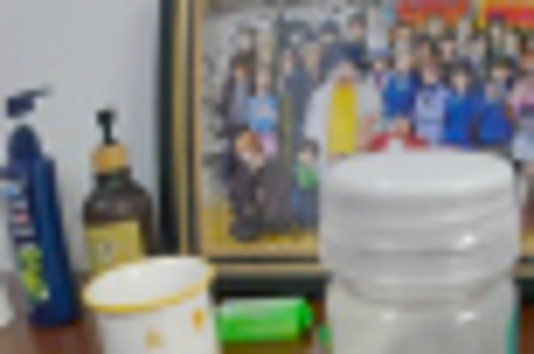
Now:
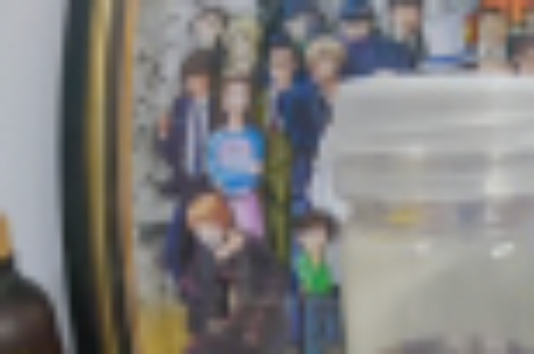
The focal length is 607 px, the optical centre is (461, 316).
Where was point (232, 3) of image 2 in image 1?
[257, 24]
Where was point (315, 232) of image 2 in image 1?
[307, 152]
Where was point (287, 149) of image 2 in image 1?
[291, 107]
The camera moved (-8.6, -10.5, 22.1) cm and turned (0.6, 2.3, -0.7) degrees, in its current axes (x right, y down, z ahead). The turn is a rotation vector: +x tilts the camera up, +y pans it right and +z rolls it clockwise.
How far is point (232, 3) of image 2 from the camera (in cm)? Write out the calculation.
Same point in image 1: (257, 24)
Lens distortion: too large to triangulate
Estimated depth: about 28.8 cm
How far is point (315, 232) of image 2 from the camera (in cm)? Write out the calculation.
Same point in image 1: (307, 152)
Lens distortion: too large to triangulate
Estimated depth: about 31.2 cm
